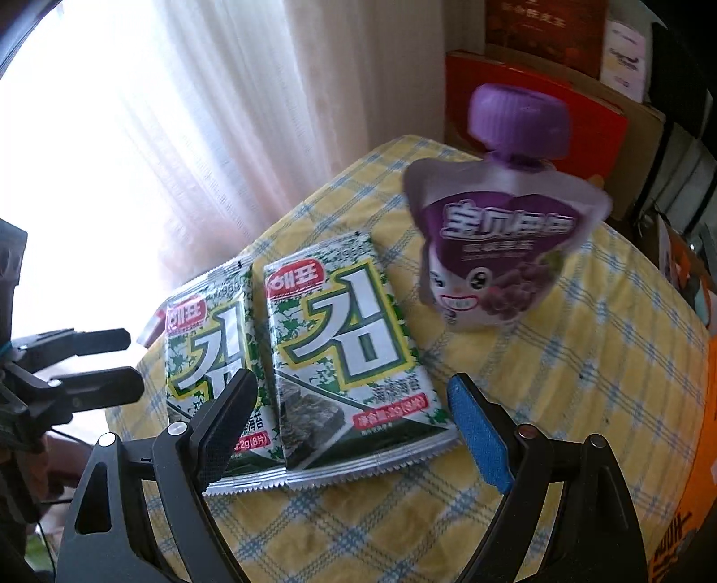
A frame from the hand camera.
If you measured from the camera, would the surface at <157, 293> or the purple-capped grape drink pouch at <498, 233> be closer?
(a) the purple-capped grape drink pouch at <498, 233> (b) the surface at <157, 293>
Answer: a
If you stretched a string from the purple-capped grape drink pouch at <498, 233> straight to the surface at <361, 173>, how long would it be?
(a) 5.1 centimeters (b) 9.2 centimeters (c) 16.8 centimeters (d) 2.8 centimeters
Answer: c
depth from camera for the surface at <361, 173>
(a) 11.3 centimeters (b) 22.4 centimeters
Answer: b
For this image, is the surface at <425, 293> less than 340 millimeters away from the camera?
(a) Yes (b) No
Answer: a
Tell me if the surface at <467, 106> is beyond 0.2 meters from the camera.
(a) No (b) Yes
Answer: b
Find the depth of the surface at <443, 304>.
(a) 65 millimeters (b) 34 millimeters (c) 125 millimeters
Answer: c
